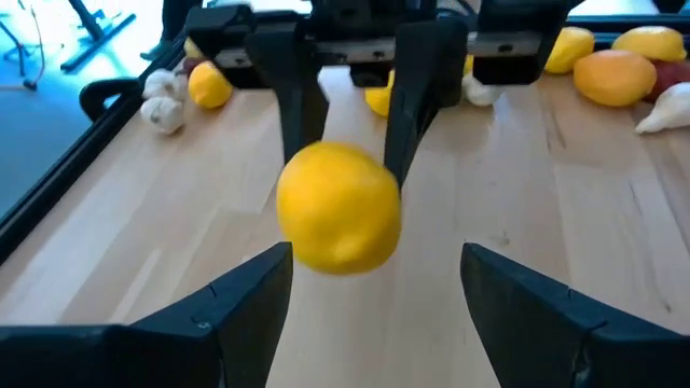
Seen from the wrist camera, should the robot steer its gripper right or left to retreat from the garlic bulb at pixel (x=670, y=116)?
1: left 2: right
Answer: 1
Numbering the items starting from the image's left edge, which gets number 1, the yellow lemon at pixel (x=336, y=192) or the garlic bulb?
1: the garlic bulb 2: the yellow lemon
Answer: 2
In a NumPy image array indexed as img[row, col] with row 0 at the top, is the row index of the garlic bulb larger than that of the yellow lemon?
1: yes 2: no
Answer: 2
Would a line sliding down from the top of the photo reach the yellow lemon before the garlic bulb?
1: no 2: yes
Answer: 1
